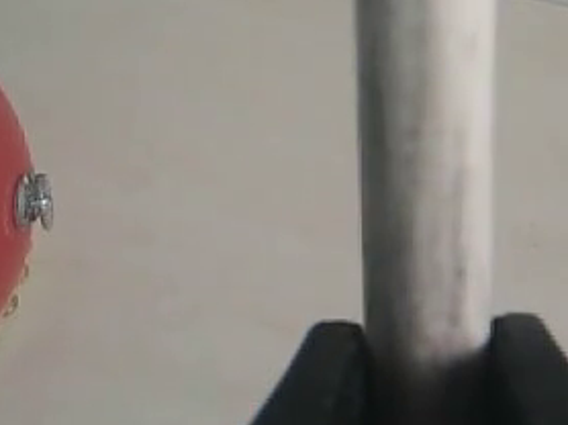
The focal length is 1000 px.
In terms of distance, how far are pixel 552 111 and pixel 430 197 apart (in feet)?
1.18

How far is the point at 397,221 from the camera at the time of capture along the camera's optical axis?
98mm

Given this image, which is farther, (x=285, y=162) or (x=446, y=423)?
(x=285, y=162)

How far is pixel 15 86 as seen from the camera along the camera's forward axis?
45.3cm

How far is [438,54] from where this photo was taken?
9.0cm

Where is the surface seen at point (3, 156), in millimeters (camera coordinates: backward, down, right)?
(-346, -19, -91)

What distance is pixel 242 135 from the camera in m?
0.44

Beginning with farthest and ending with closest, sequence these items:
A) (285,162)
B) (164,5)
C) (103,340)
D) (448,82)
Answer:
(164,5), (285,162), (103,340), (448,82)

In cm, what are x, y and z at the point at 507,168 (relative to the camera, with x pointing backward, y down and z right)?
(-42.2, -1.8, 9.5)

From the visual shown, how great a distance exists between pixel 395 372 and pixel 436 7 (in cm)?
3.8

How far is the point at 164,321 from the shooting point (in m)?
0.39

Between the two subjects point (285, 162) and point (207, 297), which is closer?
point (207, 297)

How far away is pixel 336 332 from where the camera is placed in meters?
0.12

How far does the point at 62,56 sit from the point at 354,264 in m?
0.17

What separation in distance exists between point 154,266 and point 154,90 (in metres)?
0.09

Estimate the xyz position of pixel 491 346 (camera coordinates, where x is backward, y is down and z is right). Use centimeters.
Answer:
(-10.7, 1.4, 2.2)

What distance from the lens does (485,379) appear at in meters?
0.11

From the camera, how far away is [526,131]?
1.416 feet

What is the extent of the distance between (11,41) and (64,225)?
0.10 meters

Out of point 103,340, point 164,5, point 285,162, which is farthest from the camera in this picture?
point 164,5

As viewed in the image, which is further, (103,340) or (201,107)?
(201,107)

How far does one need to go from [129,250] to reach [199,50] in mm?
105

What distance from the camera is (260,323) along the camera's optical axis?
1.280ft
